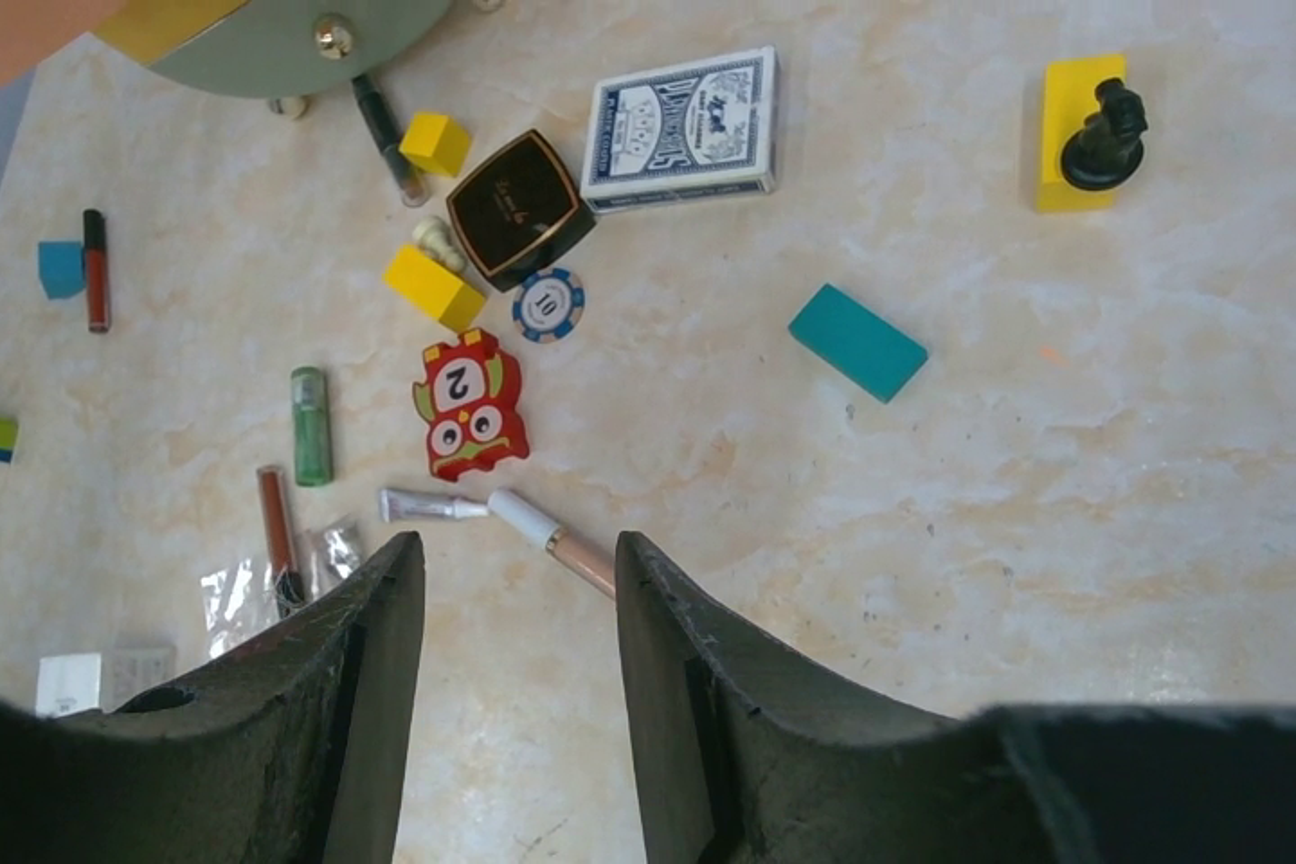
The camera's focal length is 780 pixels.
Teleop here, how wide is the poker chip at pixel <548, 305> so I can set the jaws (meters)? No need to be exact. A gripper closing on the poker chip at pixel <548, 305> needs an opening of about 0.04 meters.
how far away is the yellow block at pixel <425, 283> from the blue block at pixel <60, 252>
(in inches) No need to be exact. Taking depth into account, the blue block at pixel <60, 252> and the yellow block at pixel <425, 283> are 14 inches apart.
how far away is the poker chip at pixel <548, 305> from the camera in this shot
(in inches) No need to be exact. Along the camera's viewing axis, the poker chip at pixel <548, 305> is 16 inches out.
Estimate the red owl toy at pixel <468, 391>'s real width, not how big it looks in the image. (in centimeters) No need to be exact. From the image, the width of the red owl toy at pixel <468, 391> is estimated at 5 centimeters.
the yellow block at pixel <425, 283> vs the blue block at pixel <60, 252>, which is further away Checking the yellow block at pixel <425, 283> against the blue block at pixel <60, 252>, the farther from the camera turns out to be the blue block.
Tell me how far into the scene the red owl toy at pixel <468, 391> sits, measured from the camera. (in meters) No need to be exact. From the viewpoint of this photo, the red owl toy at pixel <468, 391> is 0.39 meters away.
